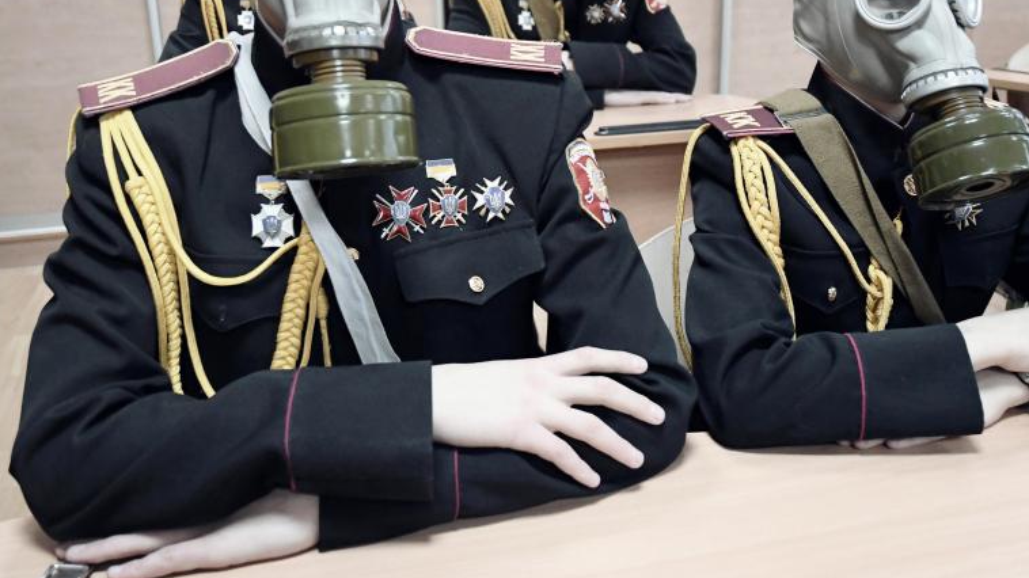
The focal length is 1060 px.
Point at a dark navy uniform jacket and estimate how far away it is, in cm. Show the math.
Pixel: (348, 406)
Edge pixels: (22, 406), (630, 243)
Apparent size = sqrt((630 - 22)^2 + (406 - 243)^2) = 629 px
Physical size ≈ 52.8 cm
Distance from the camera = focal length * physical size / apparent size = 1060 * 52.8 / 629 = 89.0 cm
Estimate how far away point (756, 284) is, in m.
1.09
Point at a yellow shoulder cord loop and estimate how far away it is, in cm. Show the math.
Pixel: (173, 250)
Edge pixels: (99, 120), (289, 364)
Apparent size = sqrt((289 - 99)^2 + (364 - 120)^2) = 309 px
Physical size ≈ 26.1 cm
Distance from the camera = focal length * physical size / apparent size = 1060 * 26.1 / 309 = 89.5 cm
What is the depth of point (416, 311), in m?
0.98
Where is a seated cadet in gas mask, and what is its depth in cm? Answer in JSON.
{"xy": [330, 243], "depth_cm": 93.5}
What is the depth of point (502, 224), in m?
0.99
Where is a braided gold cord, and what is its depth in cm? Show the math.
Pixel: (296, 305)
Edge pixels: (283, 369), (310, 235)
Apparent size = sqrt((310 - 283)^2 + (369 - 235)^2) = 137 px
Physical size ≈ 12.1 cm
Distance from the camera = focal length * physical size / apparent size = 1060 * 12.1 / 137 = 93.6 cm
